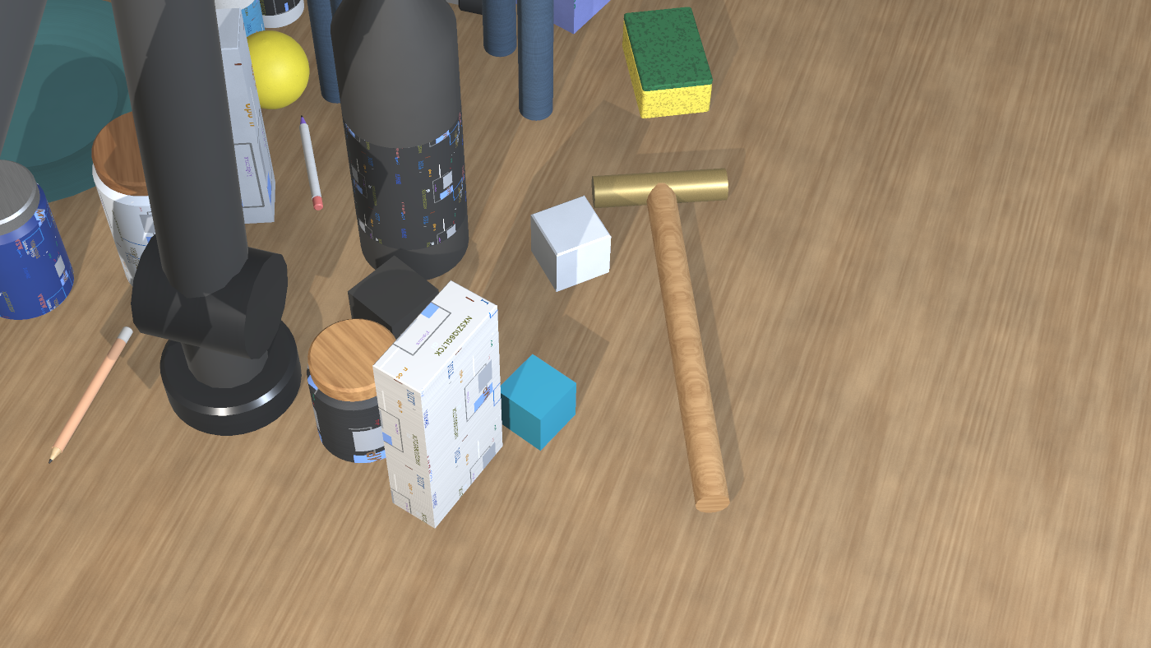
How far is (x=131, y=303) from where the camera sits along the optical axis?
1105 mm

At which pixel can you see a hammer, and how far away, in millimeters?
[679, 308], 1239 millimeters

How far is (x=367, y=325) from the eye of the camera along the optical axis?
1.138 meters

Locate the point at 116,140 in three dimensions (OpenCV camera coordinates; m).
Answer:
(-0.337, -0.135, 1.180)

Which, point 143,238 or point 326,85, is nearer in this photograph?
point 143,238

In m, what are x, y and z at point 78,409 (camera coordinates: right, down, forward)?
(-0.369, 0.063, 1.195)

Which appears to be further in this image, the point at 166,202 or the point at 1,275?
the point at 1,275

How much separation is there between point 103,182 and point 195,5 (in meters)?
0.278

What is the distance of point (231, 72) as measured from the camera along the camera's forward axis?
1.180 m

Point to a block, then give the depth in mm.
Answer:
(570, 243), 1248 mm

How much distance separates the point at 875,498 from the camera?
117.0cm

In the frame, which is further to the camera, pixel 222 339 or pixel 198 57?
pixel 222 339

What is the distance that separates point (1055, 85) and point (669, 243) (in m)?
0.409

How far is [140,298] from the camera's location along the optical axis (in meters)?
1.103

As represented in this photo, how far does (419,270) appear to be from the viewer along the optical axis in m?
1.273

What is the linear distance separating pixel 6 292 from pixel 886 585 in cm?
68.8

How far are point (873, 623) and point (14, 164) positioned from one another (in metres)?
0.709

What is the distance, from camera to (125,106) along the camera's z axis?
1.383 meters

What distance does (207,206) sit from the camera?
103.9cm
